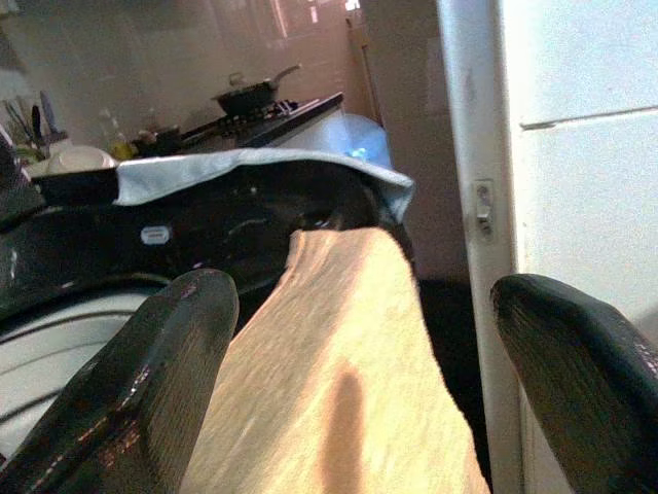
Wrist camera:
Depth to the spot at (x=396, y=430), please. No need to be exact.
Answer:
20 cm
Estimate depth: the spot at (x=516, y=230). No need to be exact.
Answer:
37 cm
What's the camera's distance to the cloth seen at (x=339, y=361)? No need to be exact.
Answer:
18 cm
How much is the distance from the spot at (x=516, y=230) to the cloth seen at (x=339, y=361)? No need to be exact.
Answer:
26 cm
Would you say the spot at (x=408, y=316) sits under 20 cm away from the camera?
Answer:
no
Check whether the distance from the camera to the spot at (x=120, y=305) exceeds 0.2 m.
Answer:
yes
